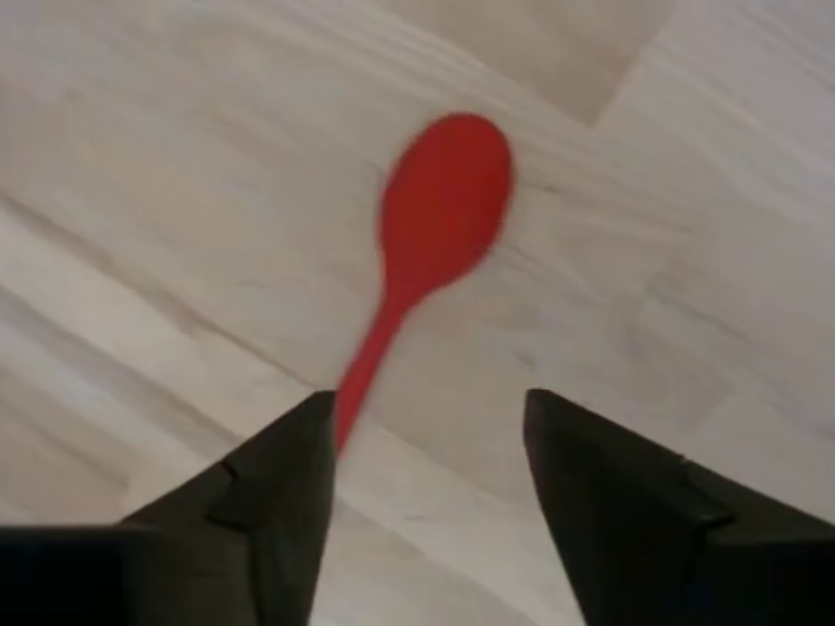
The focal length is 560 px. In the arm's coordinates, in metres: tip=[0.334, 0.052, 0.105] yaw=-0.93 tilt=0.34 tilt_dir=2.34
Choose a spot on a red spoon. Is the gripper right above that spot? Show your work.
Red spoon: pixel (447, 192)
Going straight down, the gripper lands at: (501, 260)
Offset right in the picture ≈ -0.020 m
Offset up in the picture ≈ 0.024 m
Picture right, in the arm's axes = (cos(yaw), sin(yaw)) = (cos(-0.93), sin(-0.93)) = (0.598, -0.802)
Picture up, in the arm's axes = (-sin(yaw), cos(yaw)) = (0.802, 0.598)
Move = offset right · picture right + offset up · picture up = -0.020 · (0.598, -0.802) + 0.024 · (0.802, 0.598) = (0.007, 0.030) m
Goal = tip + move = (0.334, 0.052) + (0.007, 0.030) = (0.341, 0.082) m
Length of the move = √(0.007² + 0.030²) = 0.031 m
Lined up (within 0.02 m)? 0.031 ≥ 0.02, so no
